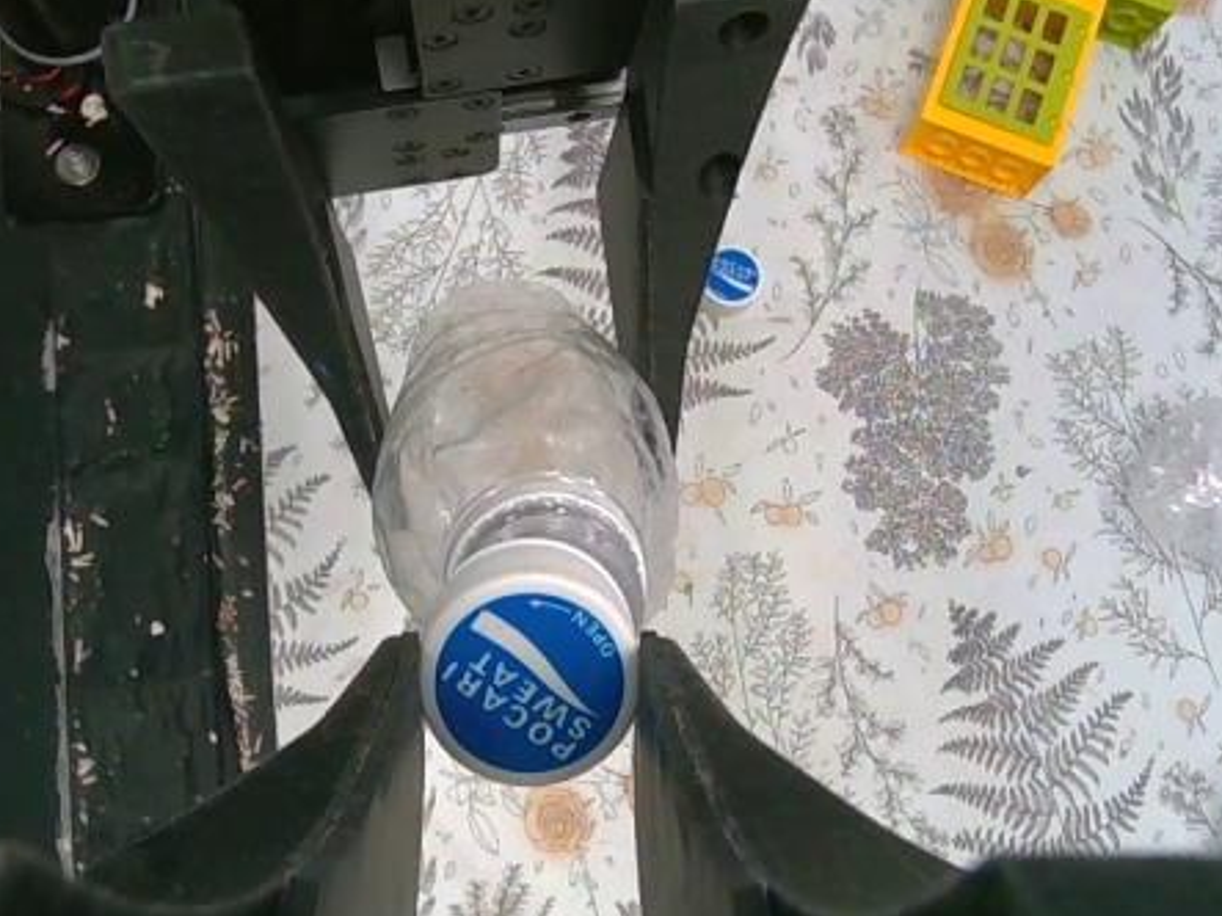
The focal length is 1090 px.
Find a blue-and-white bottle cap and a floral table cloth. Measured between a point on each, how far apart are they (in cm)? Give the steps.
Blue-and-white bottle cap: at (531, 638), depth ≈ 13.4 cm
Floral table cloth: at (936, 616), depth ≈ 47.8 cm
Gap in the image plane ≈ 17.6 cm
Depth gap = 47.8 - 13.4 = 34.4 cm
Straight-line distance = √(gap in the image plane² + depth gap²) = √(17.6² + 34.4²) = 38.6 cm
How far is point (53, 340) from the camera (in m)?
0.479
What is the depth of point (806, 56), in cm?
52.0
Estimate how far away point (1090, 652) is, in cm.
47.9
